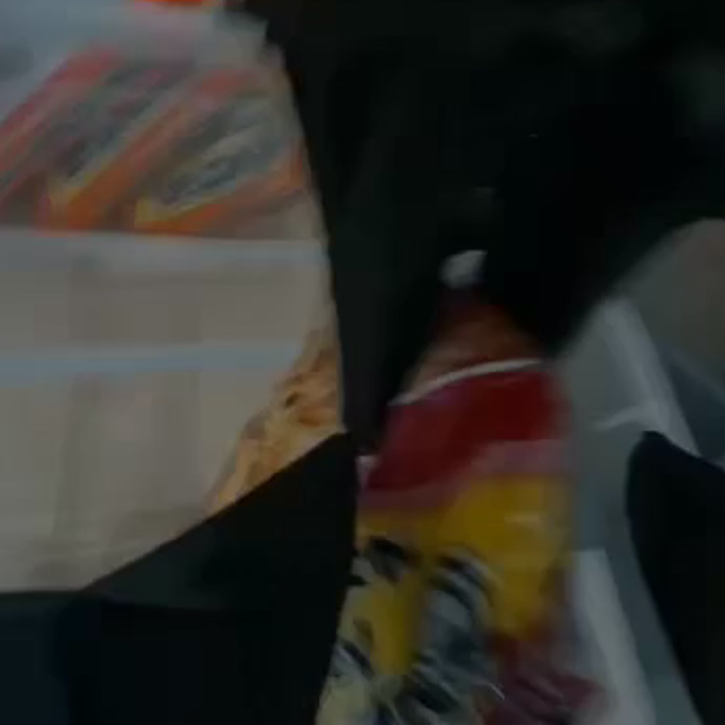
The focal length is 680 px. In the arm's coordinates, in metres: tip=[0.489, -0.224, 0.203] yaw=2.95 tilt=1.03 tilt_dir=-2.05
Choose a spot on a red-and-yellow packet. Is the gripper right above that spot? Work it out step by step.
Red-and-yellow packet: at (469, 526)
Where the gripper would land: (502, 473)
Error right in the picture: about -0.003 m
Error up in the picture: about -0.007 m
Picture right, in the arm's axes = (cos(yaw), sin(yaw)) = (cos(2.95), sin(2.95)) = (-0.982, 0.190)
Picture up, in the arm's axes = (-sin(yaw), cos(yaw)) = (-0.190, -0.982)
Move = error right * picture right + error up * picture up = -0.003 * (-0.982, 0.190) + (-0.007) * (-0.190, -0.982) = (0.004, 0.006) m
Goal = tip + move = (0.489, -0.224) + (0.004, 0.006) = (0.493, -0.218) m
Length of the move = sqrt(0.004^2 + 0.006^2) = 0.007 m
Lined up (within 0.02 m)? 0.007 < 0.02, so yes
